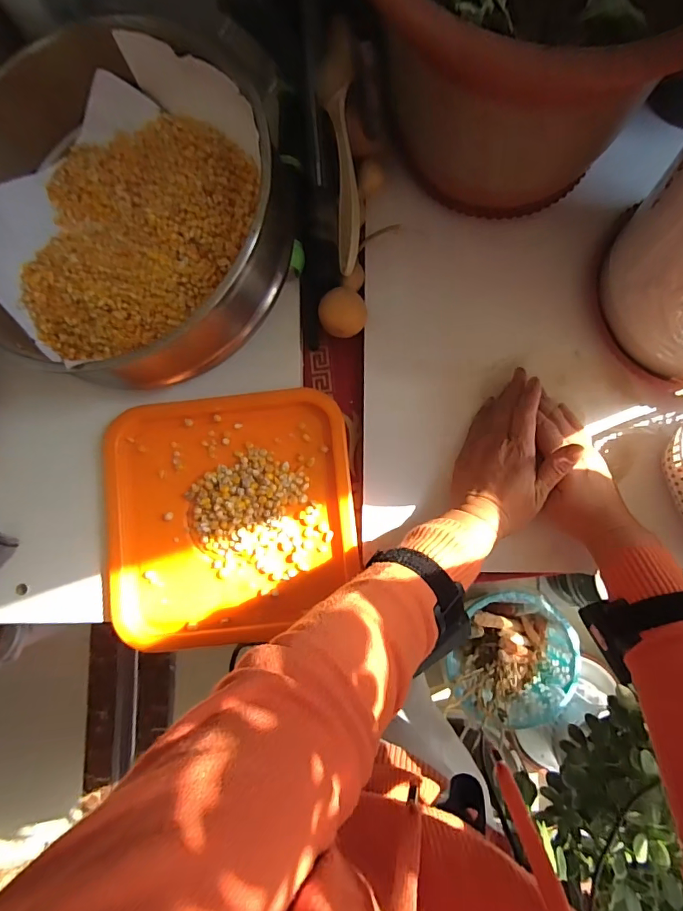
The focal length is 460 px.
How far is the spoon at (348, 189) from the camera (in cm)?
44.2
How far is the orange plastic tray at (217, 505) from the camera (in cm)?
45.3
